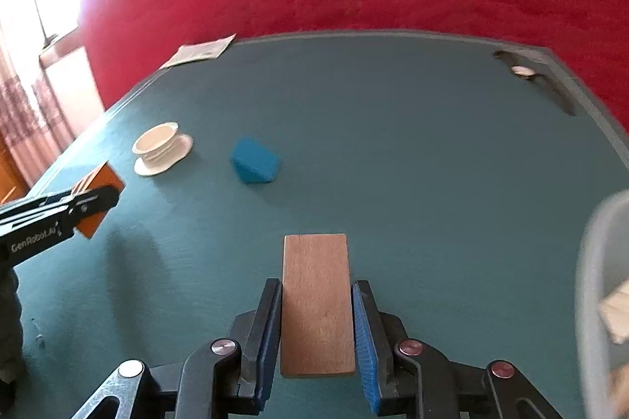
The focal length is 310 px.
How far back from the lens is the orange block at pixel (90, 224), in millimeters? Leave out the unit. 192
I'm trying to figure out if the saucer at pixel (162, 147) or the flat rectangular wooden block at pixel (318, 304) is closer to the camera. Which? flat rectangular wooden block
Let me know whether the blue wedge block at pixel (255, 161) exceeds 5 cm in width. no
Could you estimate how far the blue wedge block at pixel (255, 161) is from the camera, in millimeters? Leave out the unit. 235
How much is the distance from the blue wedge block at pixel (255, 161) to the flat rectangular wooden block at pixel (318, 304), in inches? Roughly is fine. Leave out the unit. 6
